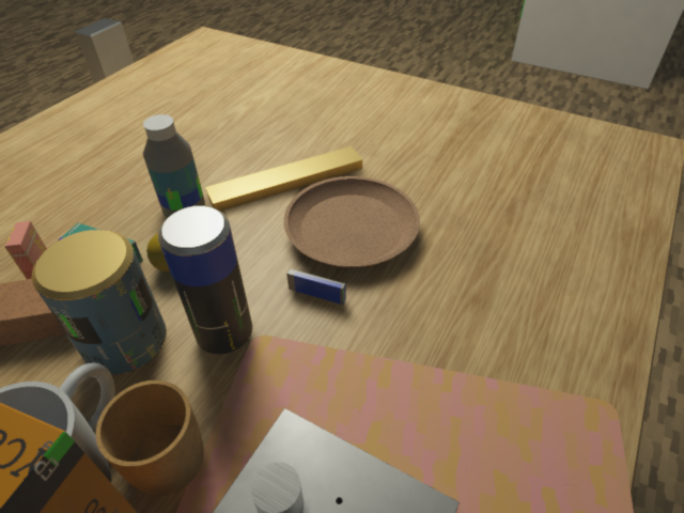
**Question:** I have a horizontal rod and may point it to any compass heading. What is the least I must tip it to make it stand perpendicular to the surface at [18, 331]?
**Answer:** roughly 0 deg

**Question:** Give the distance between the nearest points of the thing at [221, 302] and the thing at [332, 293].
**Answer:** roughly 5.0 centimetres

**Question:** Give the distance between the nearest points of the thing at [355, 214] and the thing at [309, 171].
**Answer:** roughly 2.4 centimetres

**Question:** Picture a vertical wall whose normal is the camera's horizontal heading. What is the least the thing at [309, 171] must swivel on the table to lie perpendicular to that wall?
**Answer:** roughly 65 deg

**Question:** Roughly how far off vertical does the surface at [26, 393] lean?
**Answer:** roughly 0 deg

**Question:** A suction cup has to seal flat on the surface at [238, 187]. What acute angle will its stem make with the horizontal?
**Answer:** roughly 90 deg

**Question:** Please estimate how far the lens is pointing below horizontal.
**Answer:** roughly 45 deg

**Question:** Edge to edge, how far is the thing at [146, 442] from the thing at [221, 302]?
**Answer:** roughly 6.4 centimetres

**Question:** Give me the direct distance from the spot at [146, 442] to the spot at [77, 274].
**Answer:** roughly 14.0 centimetres

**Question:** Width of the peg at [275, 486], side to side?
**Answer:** roughly 3.2 centimetres

